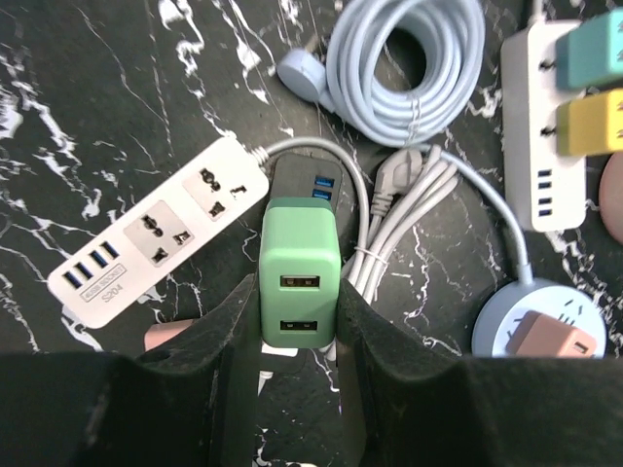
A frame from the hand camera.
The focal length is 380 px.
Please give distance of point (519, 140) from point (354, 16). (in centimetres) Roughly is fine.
17 cm
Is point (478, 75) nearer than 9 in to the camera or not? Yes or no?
no
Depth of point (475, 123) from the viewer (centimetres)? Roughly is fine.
31 cm
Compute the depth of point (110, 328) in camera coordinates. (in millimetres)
285 mm
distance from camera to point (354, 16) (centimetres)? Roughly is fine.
23 cm
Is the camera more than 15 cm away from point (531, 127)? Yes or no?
yes
